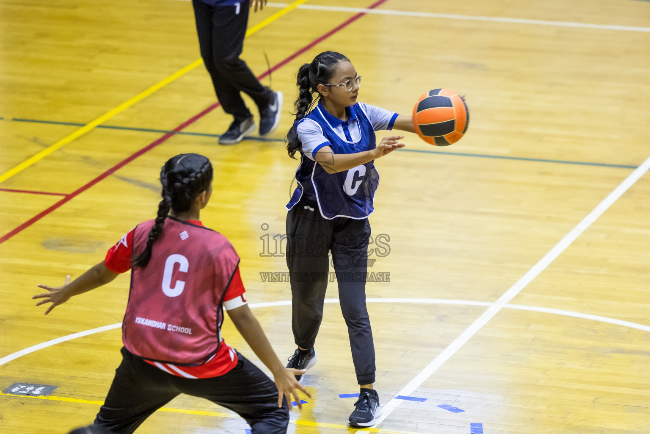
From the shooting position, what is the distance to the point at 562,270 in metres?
10.8

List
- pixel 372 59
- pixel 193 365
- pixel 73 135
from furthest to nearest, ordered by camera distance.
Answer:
pixel 372 59, pixel 73 135, pixel 193 365

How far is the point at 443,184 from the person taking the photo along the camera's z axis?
1326 centimetres

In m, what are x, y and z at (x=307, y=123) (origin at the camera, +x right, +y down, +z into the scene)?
(-0.08, -0.43, 7.36)

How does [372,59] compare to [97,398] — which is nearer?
[97,398]

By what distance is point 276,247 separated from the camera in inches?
454

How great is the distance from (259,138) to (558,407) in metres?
7.66

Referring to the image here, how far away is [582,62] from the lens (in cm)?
1862

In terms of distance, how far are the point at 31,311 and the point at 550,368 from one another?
3.21 metres

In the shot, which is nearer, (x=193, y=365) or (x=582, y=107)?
(x=193, y=365)

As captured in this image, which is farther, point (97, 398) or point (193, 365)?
point (97, 398)

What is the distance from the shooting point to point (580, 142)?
48.3 feet

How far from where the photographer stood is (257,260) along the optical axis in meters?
11.2

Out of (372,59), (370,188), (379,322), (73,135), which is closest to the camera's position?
(370,188)

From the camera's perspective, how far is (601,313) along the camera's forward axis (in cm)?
984

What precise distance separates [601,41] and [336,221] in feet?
42.1

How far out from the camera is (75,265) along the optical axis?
35.6 feet

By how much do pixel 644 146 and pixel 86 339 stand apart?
6832 millimetres

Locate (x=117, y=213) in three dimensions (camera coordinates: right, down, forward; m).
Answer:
(-1.59, -0.02, 12.31)

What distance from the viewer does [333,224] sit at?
766 cm

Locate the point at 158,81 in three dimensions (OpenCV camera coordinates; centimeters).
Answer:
(-181, -148, 1753)

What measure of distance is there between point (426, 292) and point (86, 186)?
12.8 feet

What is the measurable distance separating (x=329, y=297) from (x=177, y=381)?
442 centimetres
